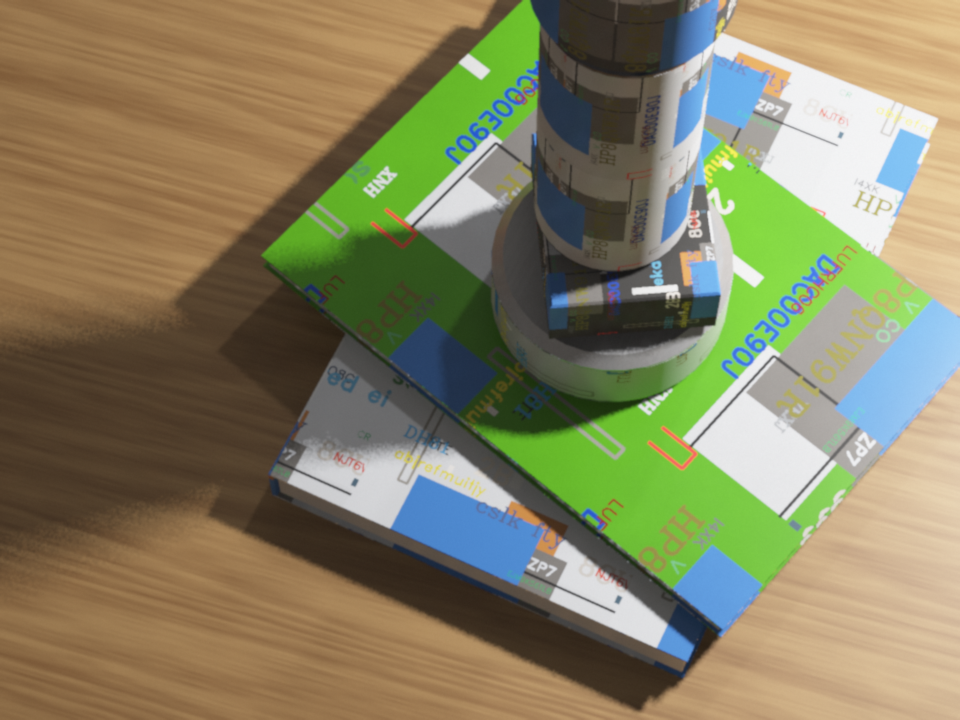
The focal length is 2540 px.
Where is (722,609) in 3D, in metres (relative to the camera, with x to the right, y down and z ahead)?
(0.083, 0.085, 0.870)

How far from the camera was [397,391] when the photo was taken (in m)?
0.914

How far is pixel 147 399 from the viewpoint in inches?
36.85

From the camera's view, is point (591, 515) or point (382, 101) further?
point (382, 101)

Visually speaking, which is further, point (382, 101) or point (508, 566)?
point (382, 101)

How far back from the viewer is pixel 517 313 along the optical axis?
88.0cm

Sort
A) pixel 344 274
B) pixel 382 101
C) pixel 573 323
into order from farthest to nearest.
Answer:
pixel 382 101 → pixel 344 274 → pixel 573 323

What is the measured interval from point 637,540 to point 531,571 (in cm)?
3.9

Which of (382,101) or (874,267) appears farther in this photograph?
(382,101)

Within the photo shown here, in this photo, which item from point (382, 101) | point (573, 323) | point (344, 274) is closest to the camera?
point (573, 323)

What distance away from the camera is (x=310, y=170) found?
0.976 meters

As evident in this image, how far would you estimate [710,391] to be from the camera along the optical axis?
90.4 cm

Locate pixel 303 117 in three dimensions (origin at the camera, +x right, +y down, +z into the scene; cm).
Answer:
(-6.8, -9.4, 98.6)

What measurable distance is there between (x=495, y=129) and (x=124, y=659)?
0.238 meters

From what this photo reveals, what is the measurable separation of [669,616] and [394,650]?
9.8 centimetres

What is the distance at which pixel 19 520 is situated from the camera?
3.006 ft

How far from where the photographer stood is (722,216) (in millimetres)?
933

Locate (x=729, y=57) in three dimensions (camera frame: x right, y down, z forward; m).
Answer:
(0.095, -0.116, 0.972)

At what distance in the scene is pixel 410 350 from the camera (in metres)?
0.911

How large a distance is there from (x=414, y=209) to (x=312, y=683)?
7.01 inches

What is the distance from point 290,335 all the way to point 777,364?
18.1 cm

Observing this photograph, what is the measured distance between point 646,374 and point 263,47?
0.226m

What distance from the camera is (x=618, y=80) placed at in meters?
0.739
